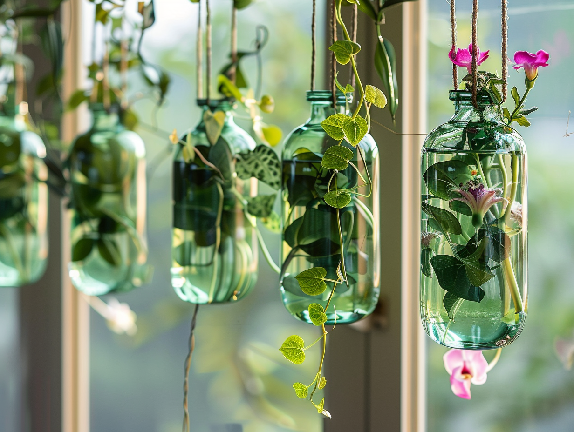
The green glass bottle at (473,227) is approximately 0.081 metres in width.
To fit around the hanging planter at (321,218), the fingers should spread 0.086 metres.
The maximum extent of the bottle rim at (469,97) is roughly 0.038 metres.
